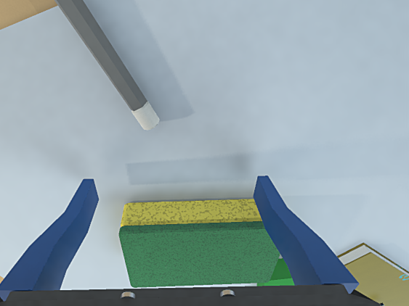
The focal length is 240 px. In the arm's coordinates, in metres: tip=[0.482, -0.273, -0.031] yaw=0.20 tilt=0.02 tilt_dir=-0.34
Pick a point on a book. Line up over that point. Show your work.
Book: at (377, 276)
Going straight down, the gripper lands at: (175, 173)
Gap right in the image ≈ 0.187 m
Gap up in the image ≈ -0.127 m
Image right, in the arm's axes = (cos(yaw), sin(yaw)) = (cos(0.20), sin(0.20)) = (0.980, 0.199)
Image up, in the arm's axes = (-sin(yaw), cos(yaw)) = (-0.199, 0.980)
Move = gap right * image right + gap up * image up = 0.187 * (0.980, 0.199) + (-0.127) * (-0.199, 0.980) = (0.209, -0.087) m
Target = tip + move = (0.482, -0.273) + (0.209, -0.087) = (0.691, -0.360) m
Length of the move = sqrt(0.209^2 + (-0.087)^2) = 0.226 m
Lined up to begin with (within 0.02 m)? 0.226 >= 0.02, so no
